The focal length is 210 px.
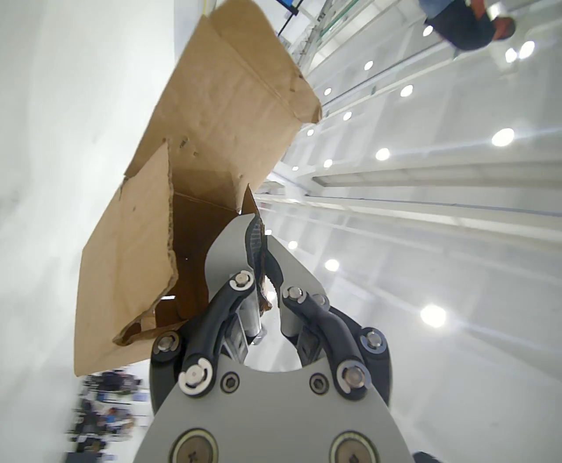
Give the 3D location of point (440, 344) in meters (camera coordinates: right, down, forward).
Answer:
(3.360, 2.160, 4.021)

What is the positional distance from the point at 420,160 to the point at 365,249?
2927 millimetres

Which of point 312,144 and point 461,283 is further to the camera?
point 312,144

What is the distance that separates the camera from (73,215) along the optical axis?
0.26 metres

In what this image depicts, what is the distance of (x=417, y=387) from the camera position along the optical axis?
3936 millimetres

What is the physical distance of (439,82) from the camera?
14.617 feet

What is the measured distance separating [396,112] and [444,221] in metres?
3.20

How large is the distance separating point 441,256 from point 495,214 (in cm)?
156.7

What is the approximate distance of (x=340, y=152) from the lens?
7.22m

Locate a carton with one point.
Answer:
(210, 132)

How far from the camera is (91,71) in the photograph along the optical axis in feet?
0.59

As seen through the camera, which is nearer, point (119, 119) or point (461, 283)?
point (119, 119)

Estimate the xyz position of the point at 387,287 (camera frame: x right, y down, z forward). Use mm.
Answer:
(3233, 1422, 5872)

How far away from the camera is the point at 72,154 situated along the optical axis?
20.8cm

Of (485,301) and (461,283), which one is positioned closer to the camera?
(485,301)

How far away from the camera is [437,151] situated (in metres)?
5.05

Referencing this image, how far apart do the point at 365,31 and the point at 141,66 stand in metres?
7.95

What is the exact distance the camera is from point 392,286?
5794 millimetres
